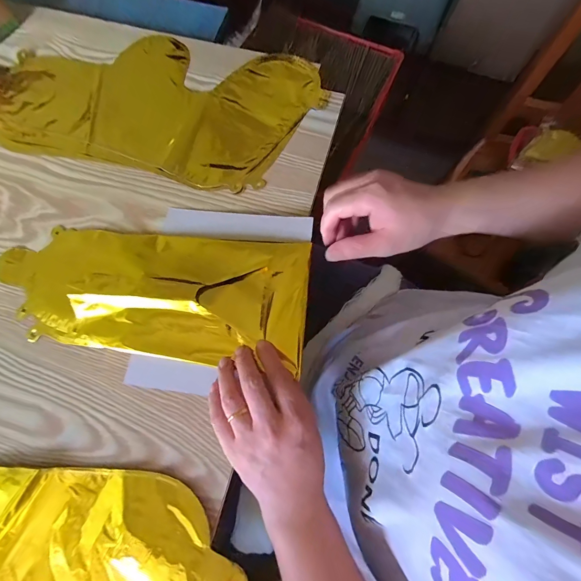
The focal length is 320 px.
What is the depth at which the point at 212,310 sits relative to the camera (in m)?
0.315

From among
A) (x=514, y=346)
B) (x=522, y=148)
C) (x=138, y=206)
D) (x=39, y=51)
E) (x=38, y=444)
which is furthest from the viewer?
(x=522, y=148)

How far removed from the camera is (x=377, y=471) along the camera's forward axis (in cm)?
27.0

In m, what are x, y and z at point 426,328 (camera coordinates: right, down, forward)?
(0.134, 0.037, 0.323)

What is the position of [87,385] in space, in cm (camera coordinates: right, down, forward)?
(-19.9, 9.3, 30.0)

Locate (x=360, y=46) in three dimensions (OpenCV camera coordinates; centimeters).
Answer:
(16.8, -59.9, 76.6)

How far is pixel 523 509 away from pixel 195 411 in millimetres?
242

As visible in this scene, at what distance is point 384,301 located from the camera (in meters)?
0.477

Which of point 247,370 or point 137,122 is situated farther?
point 137,122

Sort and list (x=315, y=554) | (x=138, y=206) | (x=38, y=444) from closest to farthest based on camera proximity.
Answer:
(x=315, y=554), (x=38, y=444), (x=138, y=206)

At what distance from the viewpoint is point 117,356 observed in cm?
30.5

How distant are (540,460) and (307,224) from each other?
0.827 feet

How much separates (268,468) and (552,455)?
0.177 meters

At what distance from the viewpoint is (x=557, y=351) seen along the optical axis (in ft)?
0.595

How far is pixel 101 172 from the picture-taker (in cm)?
36.2

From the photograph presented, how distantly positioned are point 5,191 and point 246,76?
32.9 centimetres

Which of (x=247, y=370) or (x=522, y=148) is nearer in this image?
(x=247, y=370)

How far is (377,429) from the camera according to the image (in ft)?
0.922

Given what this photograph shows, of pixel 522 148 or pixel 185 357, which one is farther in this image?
pixel 522 148

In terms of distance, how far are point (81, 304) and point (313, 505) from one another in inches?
10.96

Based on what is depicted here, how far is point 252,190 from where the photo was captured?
36.2cm

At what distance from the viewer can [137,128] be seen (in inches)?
14.81

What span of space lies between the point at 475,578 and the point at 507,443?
6.6cm
